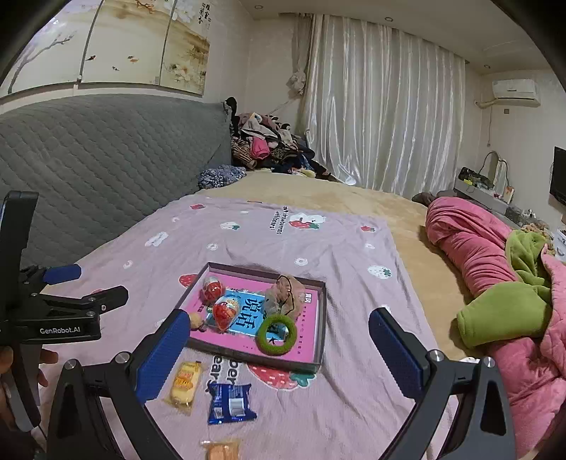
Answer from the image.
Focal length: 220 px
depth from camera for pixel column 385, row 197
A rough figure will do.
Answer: Maybe 141cm.
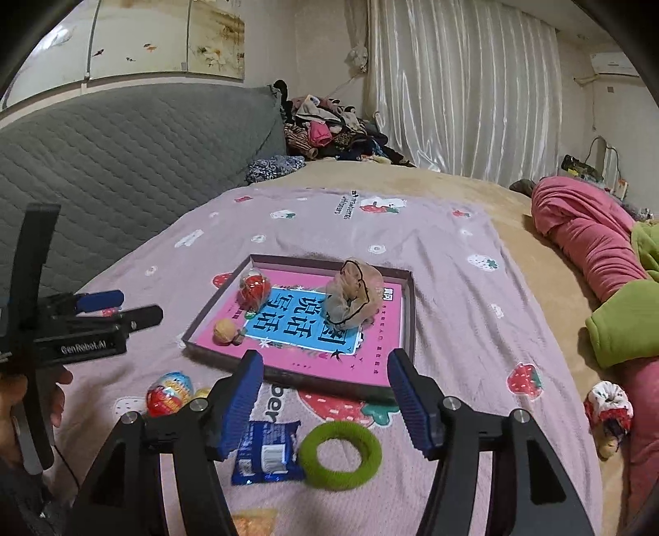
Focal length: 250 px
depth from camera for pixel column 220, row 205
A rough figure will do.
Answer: Maybe 77cm.
